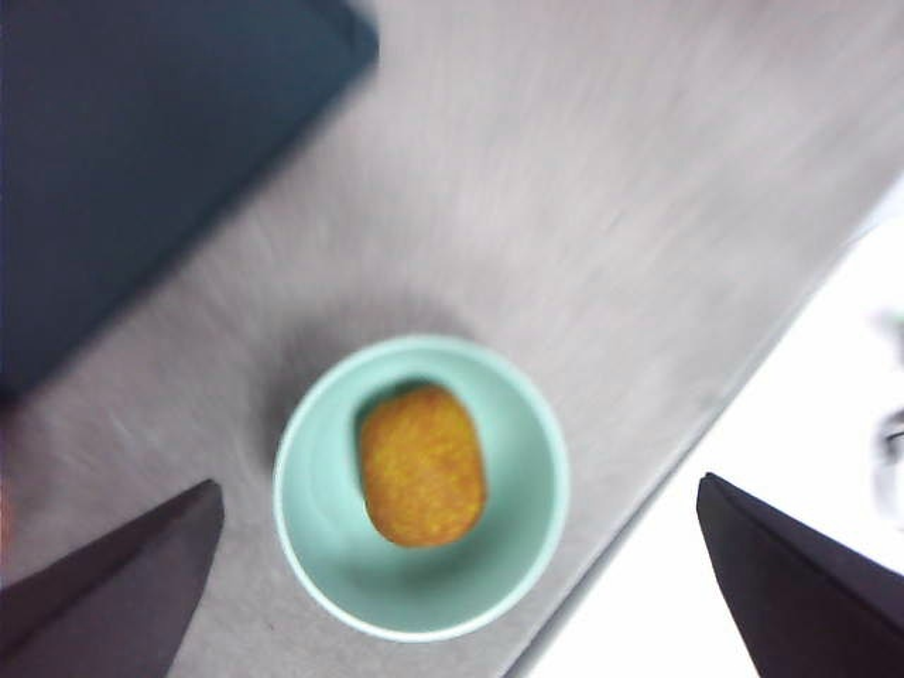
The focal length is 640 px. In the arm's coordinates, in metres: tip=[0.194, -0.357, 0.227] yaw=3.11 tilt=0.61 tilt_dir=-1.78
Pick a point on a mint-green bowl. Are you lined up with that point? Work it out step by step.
Mint-green bowl: pixel (318, 543)
Where the gripper would land if lowered vertically: (420, 495)
Offset right in the picture ≈ -0.043 m
Offset up in the picture ≈ -0.020 m
Picture right, in the arm's axes = (cos(yaw), sin(yaw)) = (cos(3.11), sin(3.11)) = (-1.000, 0.032)
Picture up, in the arm's axes = (-sin(yaw), cos(yaw)) = (-0.032, -1.000)
Move = offset right · picture right + offset up · picture up = -0.043 · (-1.000, 0.032) + (-0.020) · (-0.032, -1.000) = (0.044, 0.019) m
Target = tip + move = (0.194, -0.357) + (0.044, 0.019) = (0.238, -0.338) m
Length of the move = √(0.044² + 0.019²) = 0.048 m
Lined up (within 0.02 m)? 0.048 ≥ 0.02, so no
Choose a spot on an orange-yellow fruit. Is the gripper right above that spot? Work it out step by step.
Orange-yellow fruit: pixel (423, 466)
Where the gripper would land if lowered vertically: (420, 495)
Offset right in the picture ≈ 0.002 m
Offset up in the picture ≈ 0.012 m
Picture right, in the arm's axes = (cos(yaw), sin(yaw)) = (cos(3.11), sin(3.11)) = (-1.000, 0.032)
Picture up, in the arm's axes = (-sin(yaw), cos(yaw)) = (-0.032, -1.000)
Move = offset right · picture right + offset up · picture up = 0.002 · (-1.000, 0.032) + 0.012 · (-0.032, -1.000) = (-0.002, -0.012) m
Target = tip + move = (0.194, -0.357) + (-0.002, -0.012) = (0.192, -0.369) m
Length of the move = √((-0.002)² + (-0.012)²) = 0.012 m
Lined up (within 0.02 m)? 0.012 < 0.02, so yes
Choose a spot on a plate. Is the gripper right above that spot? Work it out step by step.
Plate: pixel (140, 156)
Where the gripper would land if lowered vertically: (420, 495)
Offset right in the picture ≈ -0.140 m
Offset up in the picture ≈ 0.166 m
Picture right, in the arm's axes = (cos(yaw), sin(yaw)) = (cos(3.11), sin(3.11)) = (-1.000, 0.032)
Picture up, in the arm's axes = (-sin(yaw), cos(yaw)) = (-0.032, -1.000)
Move = offset right · picture right + offset up · picture up = -0.140 · (-1.000, 0.032) + 0.166 · (-0.032, -1.000) = (0.135, -0.170) m
Target = tip + move = (0.194, -0.357) + (0.135, -0.170) = (0.329, -0.527) m
Length of the move = √(0.135² + (-0.170)²) = 0.217 m
Lined up (within 0.02 m)? 0.217 ≥ 0.02, so no
